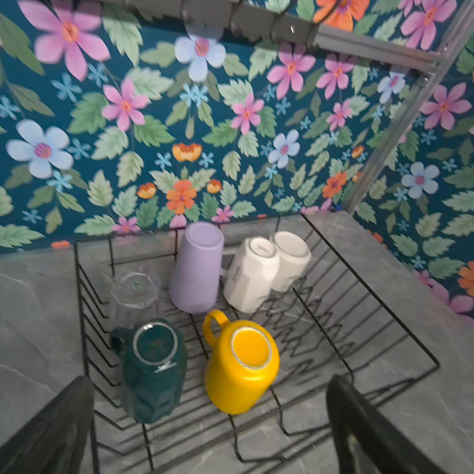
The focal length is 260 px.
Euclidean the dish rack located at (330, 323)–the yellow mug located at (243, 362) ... 30.9 centimeters
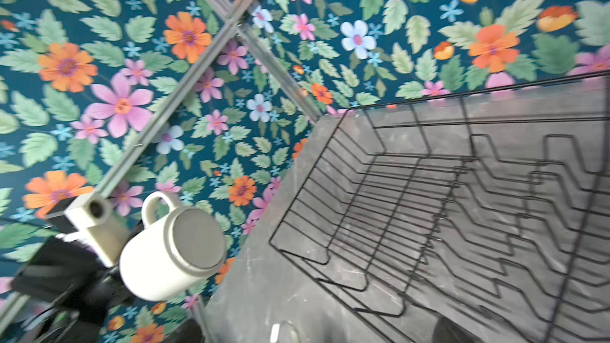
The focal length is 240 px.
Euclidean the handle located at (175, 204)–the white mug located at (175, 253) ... 5.9 centimeters
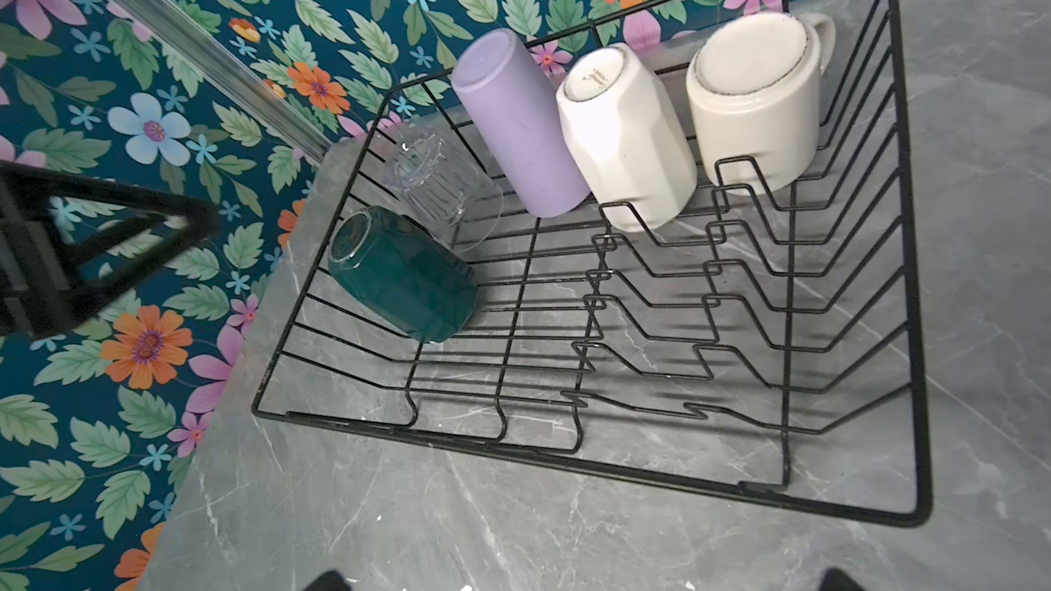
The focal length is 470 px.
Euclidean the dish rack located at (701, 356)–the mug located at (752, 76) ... 17.6 centimeters
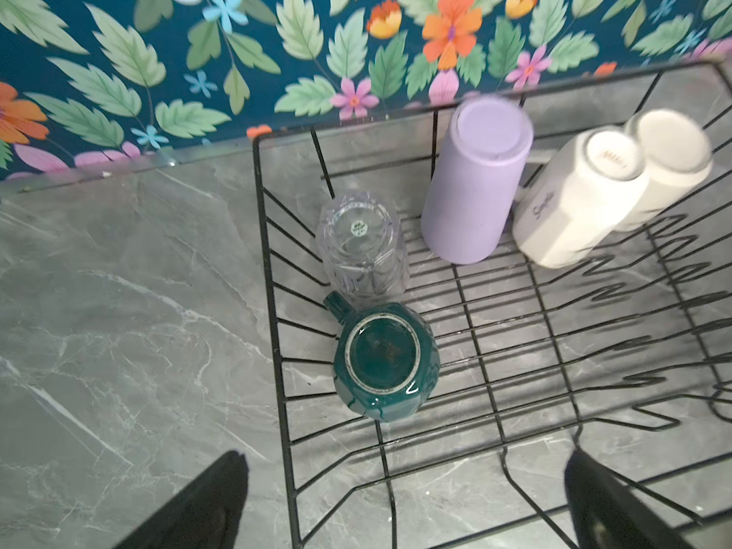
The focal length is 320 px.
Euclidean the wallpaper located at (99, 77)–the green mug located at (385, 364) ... 39.5 centimeters
